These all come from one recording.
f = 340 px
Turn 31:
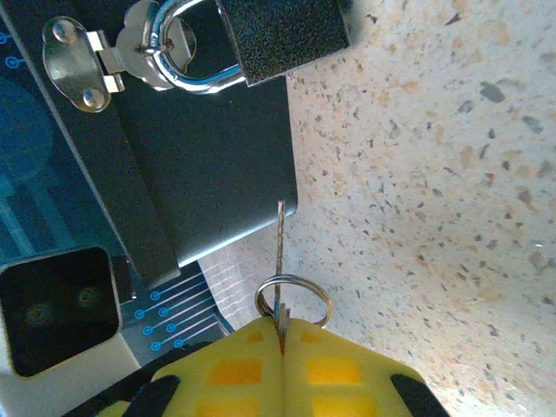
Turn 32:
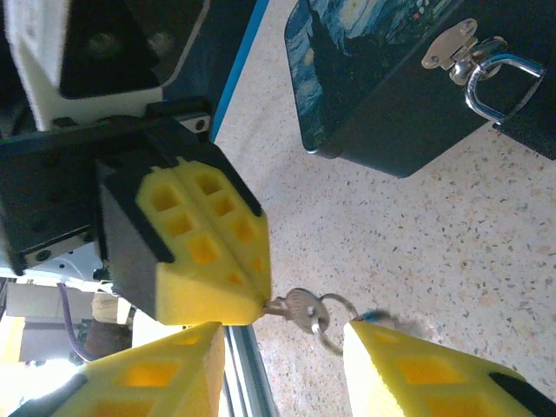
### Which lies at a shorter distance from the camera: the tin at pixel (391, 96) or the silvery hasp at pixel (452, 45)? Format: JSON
{"estimate": "silvery hasp"}

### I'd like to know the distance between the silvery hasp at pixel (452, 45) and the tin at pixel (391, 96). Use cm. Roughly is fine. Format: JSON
{"estimate_cm": 3}

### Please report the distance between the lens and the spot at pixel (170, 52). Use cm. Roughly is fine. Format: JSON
{"estimate_cm": 11}

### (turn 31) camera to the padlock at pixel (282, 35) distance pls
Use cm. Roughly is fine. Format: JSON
{"estimate_cm": 8}

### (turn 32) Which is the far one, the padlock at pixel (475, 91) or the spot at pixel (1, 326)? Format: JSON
{"estimate": "spot at pixel (1, 326)"}

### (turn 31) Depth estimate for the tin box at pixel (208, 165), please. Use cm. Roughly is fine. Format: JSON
{"estimate_cm": 12}

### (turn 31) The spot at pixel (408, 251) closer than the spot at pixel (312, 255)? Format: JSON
{"estimate": true}

